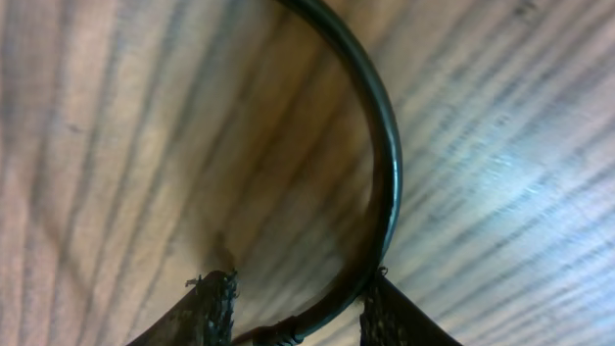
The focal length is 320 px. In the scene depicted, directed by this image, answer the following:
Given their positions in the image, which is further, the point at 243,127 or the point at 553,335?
the point at 553,335

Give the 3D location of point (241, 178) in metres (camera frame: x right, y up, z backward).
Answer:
(-0.017, -0.002, -0.082)

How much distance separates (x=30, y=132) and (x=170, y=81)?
0.044m

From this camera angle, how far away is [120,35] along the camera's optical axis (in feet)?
0.224

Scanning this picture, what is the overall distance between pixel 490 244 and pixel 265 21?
0.079m

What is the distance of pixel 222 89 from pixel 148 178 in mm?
34

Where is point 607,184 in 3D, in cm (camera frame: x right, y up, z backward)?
(7.0, -0.3, -7.4)

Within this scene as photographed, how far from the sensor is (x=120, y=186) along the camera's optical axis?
87 millimetres

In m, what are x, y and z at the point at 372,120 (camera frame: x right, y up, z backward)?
(0.015, 0.012, -0.071)

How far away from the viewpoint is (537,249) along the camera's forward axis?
84 millimetres

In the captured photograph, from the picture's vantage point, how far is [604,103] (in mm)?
66

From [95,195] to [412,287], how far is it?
96mm

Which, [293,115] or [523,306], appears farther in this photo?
[523,306]

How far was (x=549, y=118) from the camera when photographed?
68 mm

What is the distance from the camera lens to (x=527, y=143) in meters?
0.071

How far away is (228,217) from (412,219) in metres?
0.050

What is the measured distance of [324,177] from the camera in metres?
0.080

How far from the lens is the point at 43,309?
118 millimetres

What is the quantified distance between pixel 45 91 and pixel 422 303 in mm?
118

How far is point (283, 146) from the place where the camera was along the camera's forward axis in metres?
0.077

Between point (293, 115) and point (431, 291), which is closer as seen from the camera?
point (293, 115)
